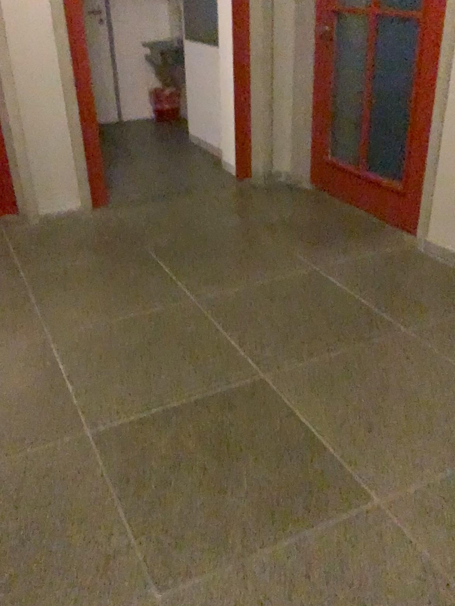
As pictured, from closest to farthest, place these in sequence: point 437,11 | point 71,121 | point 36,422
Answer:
point 36,422 < point 437,11 < point 71,121

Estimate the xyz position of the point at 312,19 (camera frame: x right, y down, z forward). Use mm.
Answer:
(539, -1796, 3890)

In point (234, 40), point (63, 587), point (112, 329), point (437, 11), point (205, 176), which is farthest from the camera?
point (205, 176)

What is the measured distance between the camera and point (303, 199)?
402 cm

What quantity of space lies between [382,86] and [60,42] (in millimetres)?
1816

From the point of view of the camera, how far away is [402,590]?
1.54m

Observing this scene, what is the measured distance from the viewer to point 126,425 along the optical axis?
6.93 ft

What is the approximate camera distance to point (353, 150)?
149 inches

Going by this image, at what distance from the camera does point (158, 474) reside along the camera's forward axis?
74.9 inches

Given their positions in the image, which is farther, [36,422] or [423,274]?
[423,274]

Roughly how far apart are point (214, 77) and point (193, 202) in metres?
1.12

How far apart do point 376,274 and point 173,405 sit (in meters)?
1.31

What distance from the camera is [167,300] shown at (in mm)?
2859

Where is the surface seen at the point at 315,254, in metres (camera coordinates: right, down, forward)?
(0.46, -0.25, 3.23)

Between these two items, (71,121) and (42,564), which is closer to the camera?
(42,564)

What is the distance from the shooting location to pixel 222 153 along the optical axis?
4.49 metres

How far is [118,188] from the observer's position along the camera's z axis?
431cm

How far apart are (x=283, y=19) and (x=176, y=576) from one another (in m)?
3.51

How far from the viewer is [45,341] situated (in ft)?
8.50

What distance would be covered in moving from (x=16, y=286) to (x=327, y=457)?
6.04 ft

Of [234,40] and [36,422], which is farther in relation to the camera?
[234,40]

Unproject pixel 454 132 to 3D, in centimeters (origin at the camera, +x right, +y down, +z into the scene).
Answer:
(106, -79, 288)

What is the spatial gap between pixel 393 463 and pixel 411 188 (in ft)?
5.99
